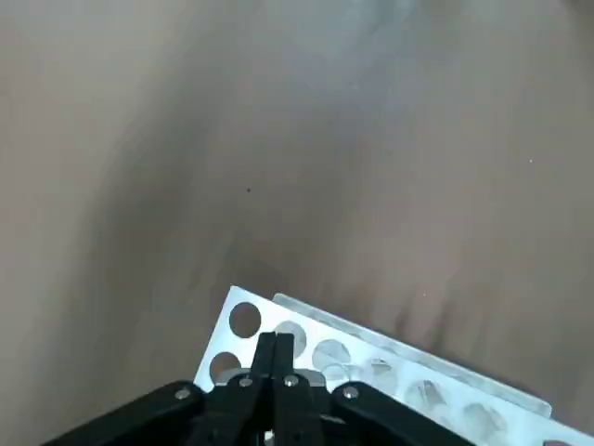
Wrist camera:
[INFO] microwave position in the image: No microwave in view
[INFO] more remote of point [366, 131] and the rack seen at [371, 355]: Point [366, 131]
